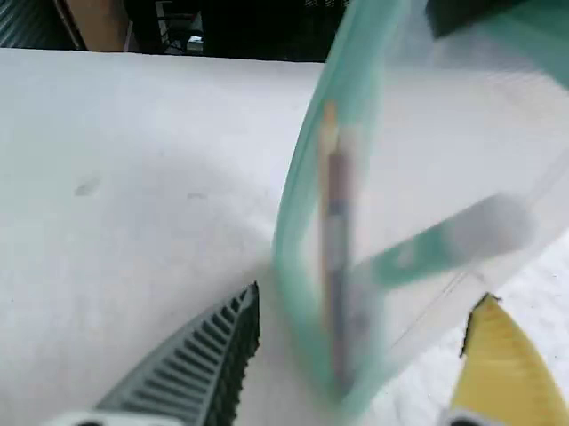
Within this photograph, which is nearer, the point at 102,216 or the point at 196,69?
the point at 102,216

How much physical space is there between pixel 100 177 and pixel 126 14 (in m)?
1.219

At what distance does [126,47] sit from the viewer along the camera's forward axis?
1315 mm

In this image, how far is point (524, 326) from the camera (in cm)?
29.2

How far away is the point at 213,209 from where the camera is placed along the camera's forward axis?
0.345 meters

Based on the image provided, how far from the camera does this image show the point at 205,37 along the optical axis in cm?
67.7

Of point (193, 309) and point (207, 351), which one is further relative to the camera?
point (193, 309)

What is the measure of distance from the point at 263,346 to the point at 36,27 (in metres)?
0.968

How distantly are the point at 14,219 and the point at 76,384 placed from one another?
152 mm

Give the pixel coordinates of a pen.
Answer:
(337, 221)

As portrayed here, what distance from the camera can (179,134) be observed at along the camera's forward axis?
40.2cm

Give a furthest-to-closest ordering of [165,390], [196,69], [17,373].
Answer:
[196,69], [17,373], [165,390]

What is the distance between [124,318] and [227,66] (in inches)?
13.03

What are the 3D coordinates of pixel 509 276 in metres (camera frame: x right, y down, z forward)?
(0.178, 0.050, 0.319)

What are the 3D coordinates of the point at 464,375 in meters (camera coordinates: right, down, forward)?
(0.041, 0.037, 0.092)

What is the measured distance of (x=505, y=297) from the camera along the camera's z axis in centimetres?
30.7

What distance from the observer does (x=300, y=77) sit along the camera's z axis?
1.594 ft

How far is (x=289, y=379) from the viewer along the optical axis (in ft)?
0.845
